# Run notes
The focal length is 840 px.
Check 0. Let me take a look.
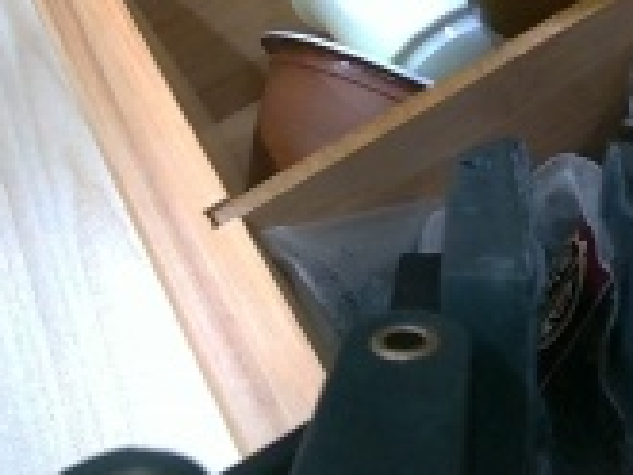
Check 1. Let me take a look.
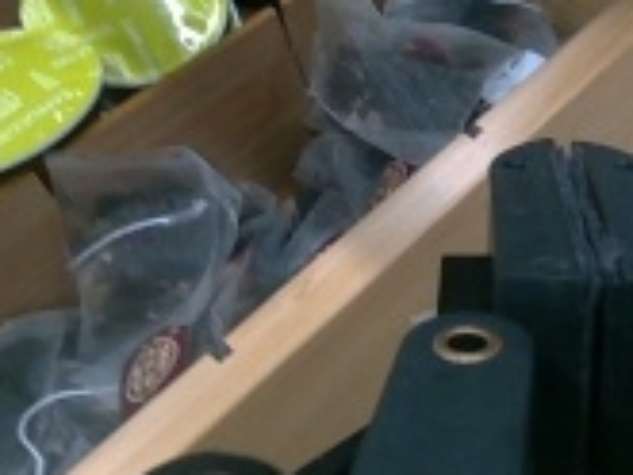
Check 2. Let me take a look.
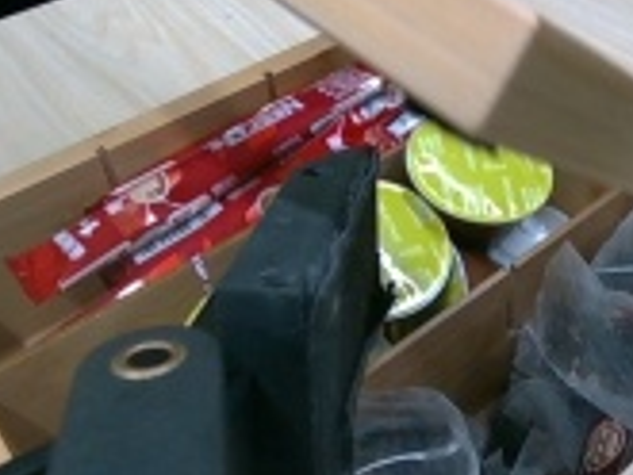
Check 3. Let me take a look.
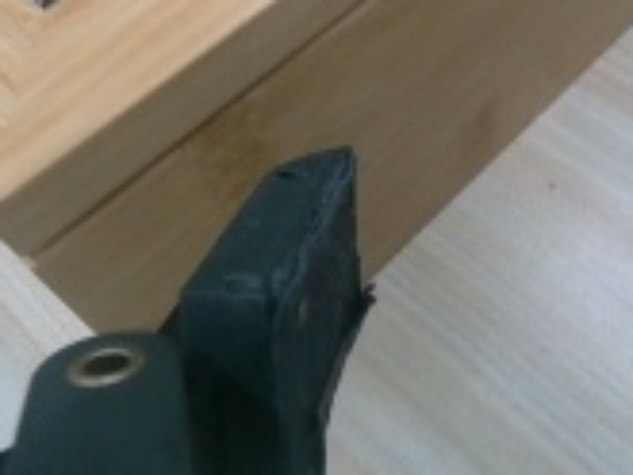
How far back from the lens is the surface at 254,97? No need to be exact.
That's 13 centimeters.
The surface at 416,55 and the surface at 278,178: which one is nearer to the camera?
The surface at 278,178, I think.
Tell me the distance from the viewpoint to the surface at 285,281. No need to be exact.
Estimated at 7 centimeters.
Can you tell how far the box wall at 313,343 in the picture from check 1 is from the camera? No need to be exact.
Close to 16 centimeters.
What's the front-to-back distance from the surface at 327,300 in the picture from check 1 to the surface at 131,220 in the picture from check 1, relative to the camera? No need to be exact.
My estimate is 4 centimeters.
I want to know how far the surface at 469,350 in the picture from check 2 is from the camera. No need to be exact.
Somewhere near 26 centimeters.
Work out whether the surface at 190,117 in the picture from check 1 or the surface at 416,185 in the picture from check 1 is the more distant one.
That would be the surface at 190,117 in the picture from check 1.
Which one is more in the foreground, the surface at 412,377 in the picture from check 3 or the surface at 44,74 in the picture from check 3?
Should be the surface at 44,74 in the picture from check 3.
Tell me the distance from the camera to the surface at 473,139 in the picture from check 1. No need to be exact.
About 18 centimeters.
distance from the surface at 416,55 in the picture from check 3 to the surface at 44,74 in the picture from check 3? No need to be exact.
About 6 centimeters apart.
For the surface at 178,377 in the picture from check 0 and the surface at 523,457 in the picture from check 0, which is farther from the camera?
I think the surface at 178,377 in the picture from check 0.
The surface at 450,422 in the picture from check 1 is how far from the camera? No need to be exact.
6 centimeters, roughly.
